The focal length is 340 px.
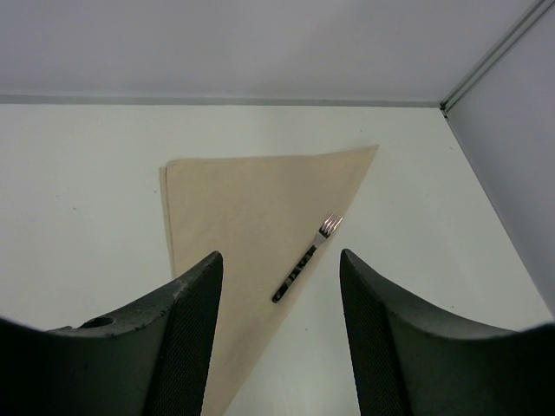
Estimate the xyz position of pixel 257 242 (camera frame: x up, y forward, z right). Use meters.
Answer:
(-0.059, 0.623, -0.045)

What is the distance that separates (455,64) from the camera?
85.7 centimetres

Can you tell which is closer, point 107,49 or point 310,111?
point 107,49

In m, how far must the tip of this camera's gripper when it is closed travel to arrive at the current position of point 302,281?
0.477

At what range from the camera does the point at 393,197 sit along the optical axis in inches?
29.93

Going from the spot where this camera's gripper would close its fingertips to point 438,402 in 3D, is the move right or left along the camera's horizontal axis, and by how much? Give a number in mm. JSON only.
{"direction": "right", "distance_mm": 29}

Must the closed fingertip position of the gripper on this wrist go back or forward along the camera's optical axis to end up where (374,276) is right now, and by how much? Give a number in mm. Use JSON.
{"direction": "back", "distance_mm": 43}

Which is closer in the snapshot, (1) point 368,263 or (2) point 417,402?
(2) point 417,402

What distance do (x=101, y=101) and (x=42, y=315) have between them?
413mm

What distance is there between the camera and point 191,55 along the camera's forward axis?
64.3 cm

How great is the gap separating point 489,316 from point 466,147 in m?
0.483

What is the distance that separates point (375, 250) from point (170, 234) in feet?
1.295

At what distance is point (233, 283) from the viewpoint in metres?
0.578

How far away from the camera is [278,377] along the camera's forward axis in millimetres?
531

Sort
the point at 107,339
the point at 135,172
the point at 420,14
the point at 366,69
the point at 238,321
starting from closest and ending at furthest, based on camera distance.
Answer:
the point at 107,339 → the point at 238,321 → the point at 135,172 → the point at 420,14 → the point at 366,69

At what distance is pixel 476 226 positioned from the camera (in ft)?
2.591

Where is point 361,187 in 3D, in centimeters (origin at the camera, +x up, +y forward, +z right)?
(4.9, 74.8, 17.3)

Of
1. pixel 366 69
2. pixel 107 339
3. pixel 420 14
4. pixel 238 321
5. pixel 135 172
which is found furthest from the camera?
pixel 366 69

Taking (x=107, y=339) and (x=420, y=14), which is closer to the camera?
(x=107, y=339)

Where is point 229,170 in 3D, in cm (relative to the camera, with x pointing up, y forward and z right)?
(7.8, 67.5, -10.5)

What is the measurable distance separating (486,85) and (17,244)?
1.082 m

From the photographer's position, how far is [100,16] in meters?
0.538

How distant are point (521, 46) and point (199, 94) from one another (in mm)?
760

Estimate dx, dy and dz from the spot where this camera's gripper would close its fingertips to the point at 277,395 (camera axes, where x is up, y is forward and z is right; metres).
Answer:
(-0.268, 0.370, -0.005)

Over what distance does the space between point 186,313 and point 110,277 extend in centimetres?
50.8

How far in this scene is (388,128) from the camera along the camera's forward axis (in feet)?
2.820

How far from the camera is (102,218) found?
567 mm
